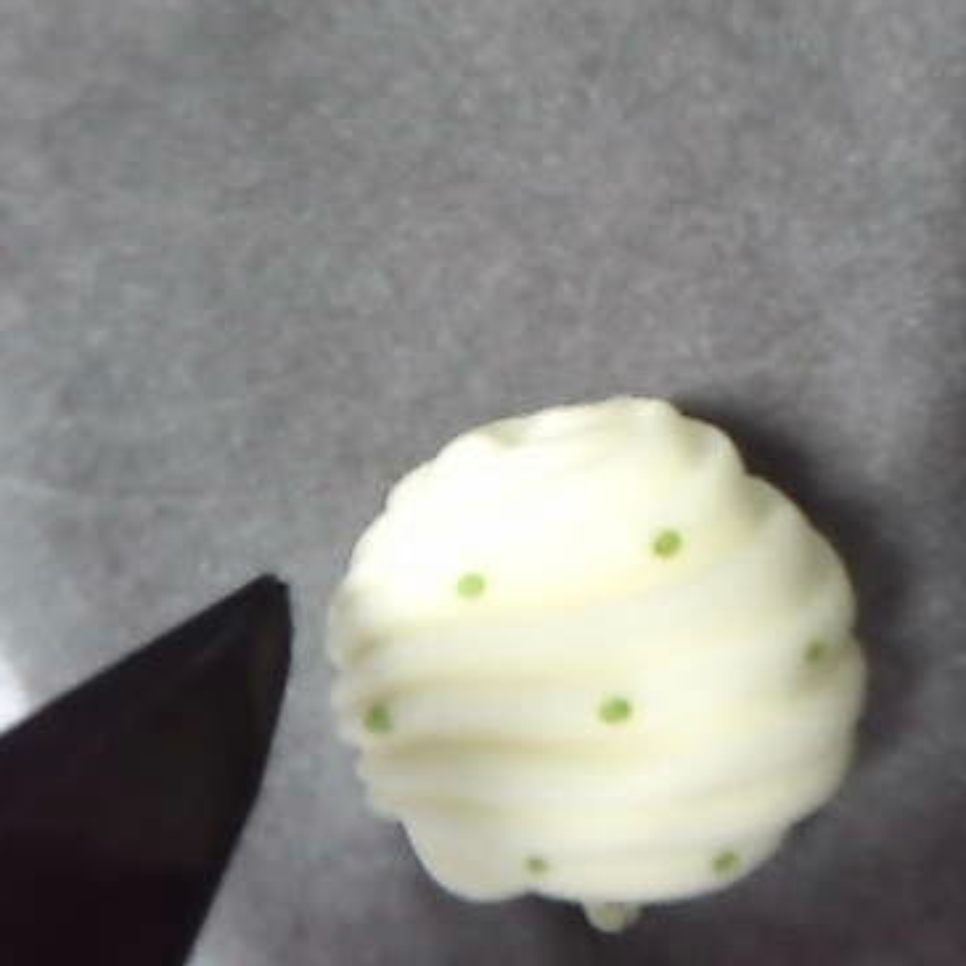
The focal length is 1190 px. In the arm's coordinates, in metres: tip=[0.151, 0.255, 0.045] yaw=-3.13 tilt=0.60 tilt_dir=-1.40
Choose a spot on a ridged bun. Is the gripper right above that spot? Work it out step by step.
Ridged bun: pixel (599, 689)
Where the gripper would land: (658, 613)
Gap right in the picture ≈ -0.005 m
Gap up in the picture ≈ -0.007 m
Picture right, in the arm's axes = (cos(yaw), sin(yaw)) = (cos(-3.13), sin(-3.13)) = (-1.000, -0.012)
Picture up, in the arm's axes = (-sin(yaw), cos(yaw)) = (0.012, -1.000)
Move = gap right · picture right + gap up · picture up = -0.005 · (-1.000, -0.012) + (-0.007) · (0.012, -1.000) = (0.005, 0.007) m
Target = tip + move = (0.151, 0.255) + (0.005, 0.007) = (0.156, 0.262) m
Distance to move = √(0.005² + 0.007²) = 0.009 m
Lined up (within 0.02 m)? 0.009 < 0.02, so yes
